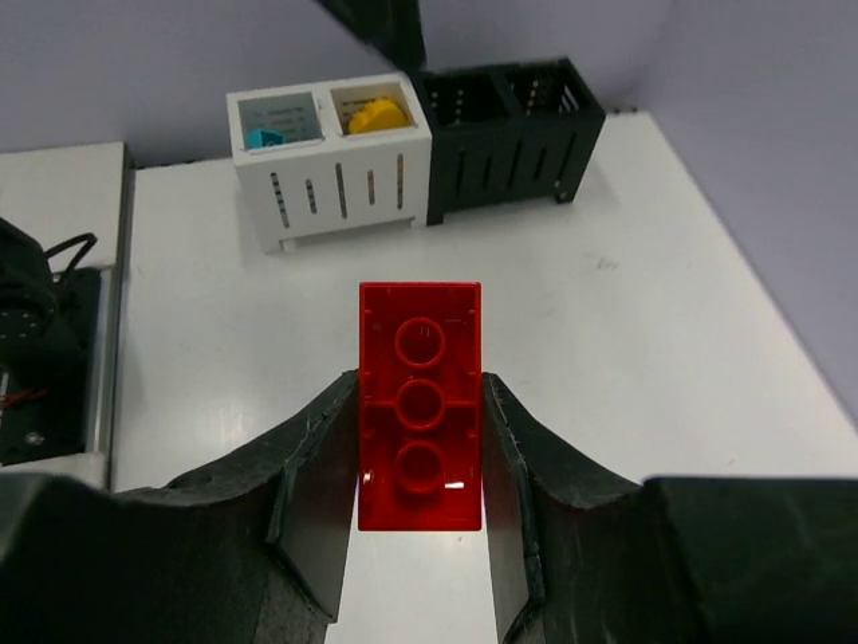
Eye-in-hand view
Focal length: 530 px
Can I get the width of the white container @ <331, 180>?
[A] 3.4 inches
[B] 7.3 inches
B
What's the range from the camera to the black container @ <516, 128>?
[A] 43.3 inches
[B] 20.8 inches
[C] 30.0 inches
B
